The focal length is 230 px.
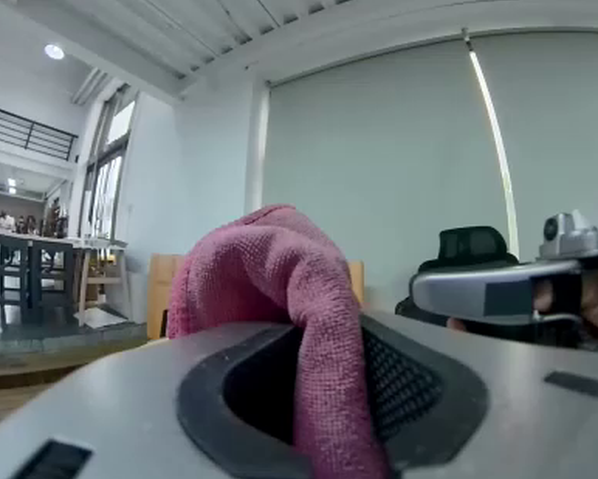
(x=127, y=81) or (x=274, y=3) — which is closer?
(x=274, y=3)

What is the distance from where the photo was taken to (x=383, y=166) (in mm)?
1401

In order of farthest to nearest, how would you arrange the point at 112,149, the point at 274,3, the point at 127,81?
the point at 112,149 → the point at 127,81 → the point at 274,3

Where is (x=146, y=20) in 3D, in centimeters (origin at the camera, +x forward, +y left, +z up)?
(129.6, 140.8, 178.5)

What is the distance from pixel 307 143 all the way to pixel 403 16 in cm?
123.1

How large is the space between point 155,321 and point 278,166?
6.058ft

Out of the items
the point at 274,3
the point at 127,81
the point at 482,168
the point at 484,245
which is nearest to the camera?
the point at 484,245

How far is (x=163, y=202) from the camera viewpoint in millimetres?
2295

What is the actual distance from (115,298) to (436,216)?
3196 mm

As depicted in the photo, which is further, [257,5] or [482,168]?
[257,5]

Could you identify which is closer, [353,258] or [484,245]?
[484,245]

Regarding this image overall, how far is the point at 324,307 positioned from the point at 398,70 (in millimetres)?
1892

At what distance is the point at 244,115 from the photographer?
1.78 m

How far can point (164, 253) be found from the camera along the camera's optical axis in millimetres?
2225

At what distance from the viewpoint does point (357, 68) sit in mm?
1475

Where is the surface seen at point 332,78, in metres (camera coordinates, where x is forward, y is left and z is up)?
(1.578, -0.251, 1.292)

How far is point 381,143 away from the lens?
140.1 centimetres

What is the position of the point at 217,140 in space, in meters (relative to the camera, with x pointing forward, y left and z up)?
(1.924, 0.749, 0.863)

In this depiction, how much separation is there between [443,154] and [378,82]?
735 millimetres

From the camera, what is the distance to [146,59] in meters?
1.75

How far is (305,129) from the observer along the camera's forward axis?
66.39 inches

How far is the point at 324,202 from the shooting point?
5.260 feet

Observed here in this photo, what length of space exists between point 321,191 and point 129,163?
2.98 metres
